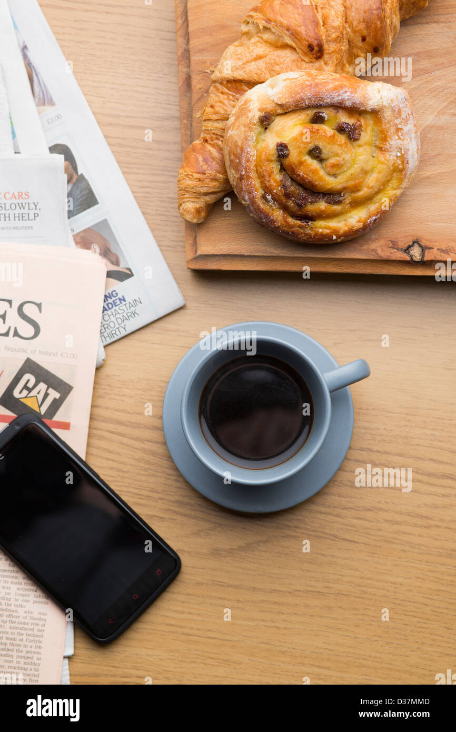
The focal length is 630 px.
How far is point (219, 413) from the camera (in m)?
0.41
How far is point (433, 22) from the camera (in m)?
0.44
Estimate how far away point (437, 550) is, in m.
0.45
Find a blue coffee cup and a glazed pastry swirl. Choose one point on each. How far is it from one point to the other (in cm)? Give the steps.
Blue coffee cup: at (285, 355), depth ≈ 39.2 cm
Glazed pastry swirl: at (321, 153), depth ≈ 39.6 cm
Offset in the image plane ≈ 12.8 cm
Depth offset = 39.6 - 39.2 = 0.4 cm
Total distance = sqrt(offset in the image plane^2 + depth offset^2) = sqrt(12.8^2 + 0.4^2) = 12.8 cm
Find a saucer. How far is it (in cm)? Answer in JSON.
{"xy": [281, 488], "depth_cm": 42.6}
